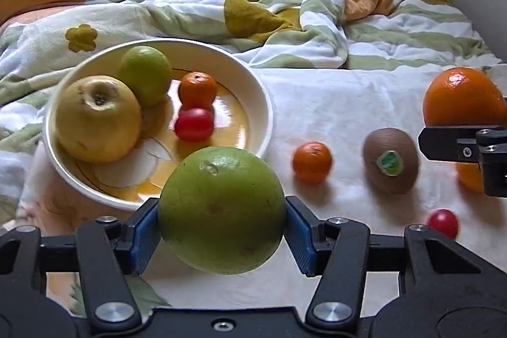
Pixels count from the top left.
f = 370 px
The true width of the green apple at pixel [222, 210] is 4.4cm.
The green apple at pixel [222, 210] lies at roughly 11.7cm from the camera.
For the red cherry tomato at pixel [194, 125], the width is 3.2cm.
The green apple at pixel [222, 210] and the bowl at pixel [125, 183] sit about 18.1cm from each other.
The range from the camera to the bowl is 28.0cm.
